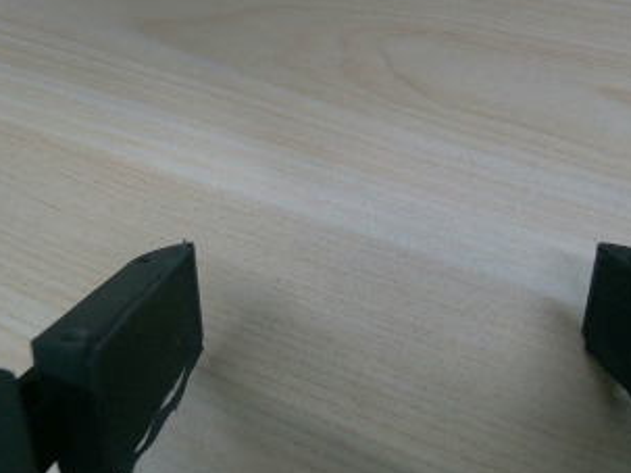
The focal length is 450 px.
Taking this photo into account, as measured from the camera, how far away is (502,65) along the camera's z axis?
0.136 metres

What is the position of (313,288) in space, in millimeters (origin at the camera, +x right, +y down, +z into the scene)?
(0, 13, 110)

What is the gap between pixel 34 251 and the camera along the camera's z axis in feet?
0.415

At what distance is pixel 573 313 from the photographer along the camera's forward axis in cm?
9.8

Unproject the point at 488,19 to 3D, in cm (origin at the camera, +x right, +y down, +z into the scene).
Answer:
(5.8, -7.3, 14.6)

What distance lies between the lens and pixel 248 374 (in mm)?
103

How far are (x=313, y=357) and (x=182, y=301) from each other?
0.114ft

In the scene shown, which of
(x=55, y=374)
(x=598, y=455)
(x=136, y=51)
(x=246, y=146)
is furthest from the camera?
(x=136, y=51)

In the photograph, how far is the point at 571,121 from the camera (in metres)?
0.123

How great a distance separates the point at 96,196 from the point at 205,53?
2.40 inches

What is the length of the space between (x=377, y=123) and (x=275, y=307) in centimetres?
6.1

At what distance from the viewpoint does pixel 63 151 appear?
0.467ft

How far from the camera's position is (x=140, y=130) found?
143 millimetres

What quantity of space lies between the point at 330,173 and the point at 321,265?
0.028 metres

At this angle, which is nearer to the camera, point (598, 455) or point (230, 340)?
point (598, 455)

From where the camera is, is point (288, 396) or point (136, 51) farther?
point (136, 51)

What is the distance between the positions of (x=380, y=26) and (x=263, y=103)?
4.9cm

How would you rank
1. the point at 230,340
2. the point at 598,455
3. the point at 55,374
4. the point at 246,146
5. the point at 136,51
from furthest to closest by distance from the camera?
the point at 136,51, the point at 246,146, the point at 230,340, the point at 598,455, the point at 55,374

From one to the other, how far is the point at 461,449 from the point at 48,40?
187 millimetres

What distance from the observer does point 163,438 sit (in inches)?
3.90

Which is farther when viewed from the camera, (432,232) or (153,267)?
(432,232)

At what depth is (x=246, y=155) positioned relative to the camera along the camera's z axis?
0.433 feet

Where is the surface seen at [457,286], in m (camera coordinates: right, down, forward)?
(0.034, 0.012, 0.105)
